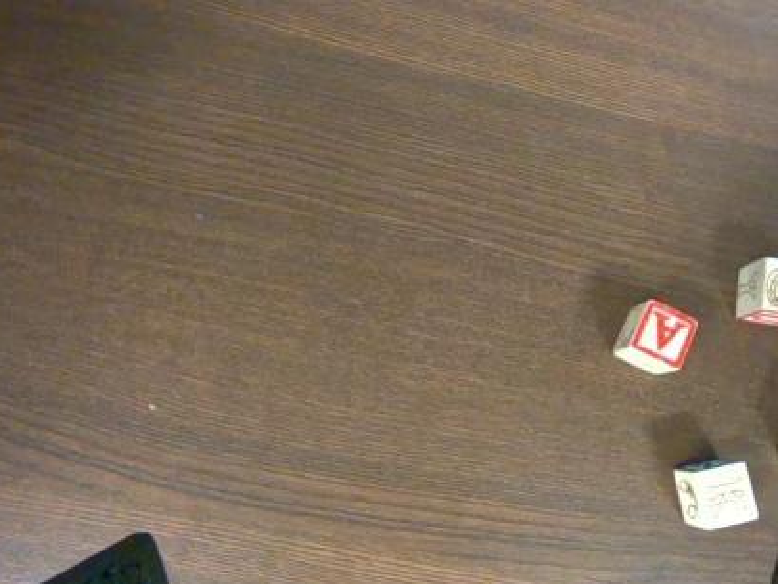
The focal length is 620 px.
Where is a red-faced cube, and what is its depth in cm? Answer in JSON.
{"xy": [654, 343], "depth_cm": 33.2}
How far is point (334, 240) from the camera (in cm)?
35.5
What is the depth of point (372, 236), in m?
0.358
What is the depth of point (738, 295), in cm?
36.9
